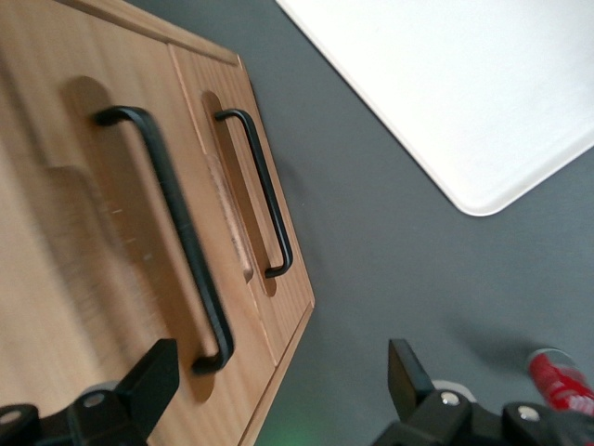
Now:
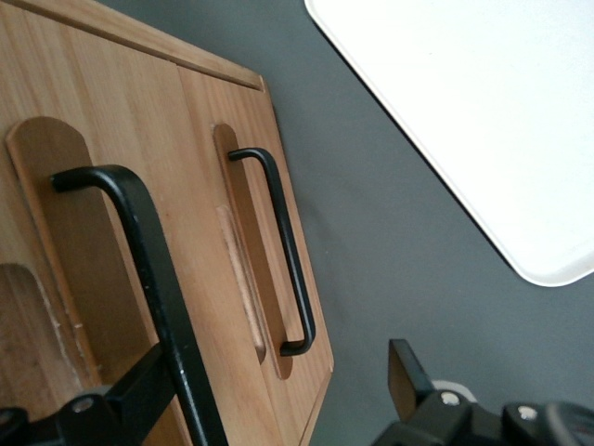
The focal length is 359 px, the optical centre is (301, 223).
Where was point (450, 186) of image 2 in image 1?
[400, 140]
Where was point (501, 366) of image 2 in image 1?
[452, 289]
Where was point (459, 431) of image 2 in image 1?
on the gripper
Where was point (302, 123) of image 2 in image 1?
[275, 94]
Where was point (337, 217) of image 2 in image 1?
[309, 174]
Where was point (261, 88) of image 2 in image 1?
[238, 65]
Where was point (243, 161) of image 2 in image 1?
[227, 121]
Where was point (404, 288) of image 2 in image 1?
[369, 230]
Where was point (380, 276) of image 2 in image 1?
[349, 221]
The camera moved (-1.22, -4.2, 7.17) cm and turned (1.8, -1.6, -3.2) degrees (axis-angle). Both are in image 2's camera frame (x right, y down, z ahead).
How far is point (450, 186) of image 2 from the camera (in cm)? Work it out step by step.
Same point in image 1: (400, 140)
Lens distortion: small
With the camera's turn undone = (400, 140) rotated by (-1.8, 1.6, 3.2) degrees = (414, 157)
Shift in x = 414 - 450 = -36 px
Pixels from centre = 414 - 301 = 113 px
Depth = (focal length · move right - pixels from centre · move ahead) / shift = (359 · (-1.22) - 113 · 7.17) / (-36) = (-437.98 - 810.21) / (-36) = -1248.19 / (-36) = 34.7 cm
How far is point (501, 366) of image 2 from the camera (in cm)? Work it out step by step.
Same point in image 1: (452, 289)
Lens distortion: small
With the camera's turn undone = (452, 289) rotated by (-1.8, 1.6, 3.2) degrees = (461, 310)
Shift in y = 310 - 366 = -56 px
Pixels from centre = 310 - 223 = 87 px
Depth = (focal length · move down - pixels from centre · move ahead) / shift = (359 · (-4.2) - 87 · 7.17) / (-56) = (-1507.8 - 623.79) / (-56) = -2131.59 / (-56) = 38.1 cm
